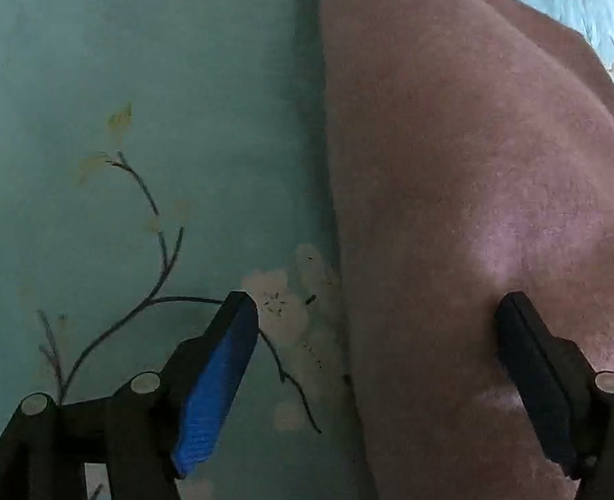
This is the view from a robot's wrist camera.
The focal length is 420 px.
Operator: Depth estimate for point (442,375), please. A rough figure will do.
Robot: Around 11 cm.
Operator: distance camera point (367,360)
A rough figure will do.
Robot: Around 13 cm.
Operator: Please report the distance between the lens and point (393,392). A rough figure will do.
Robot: Around 12 cm.
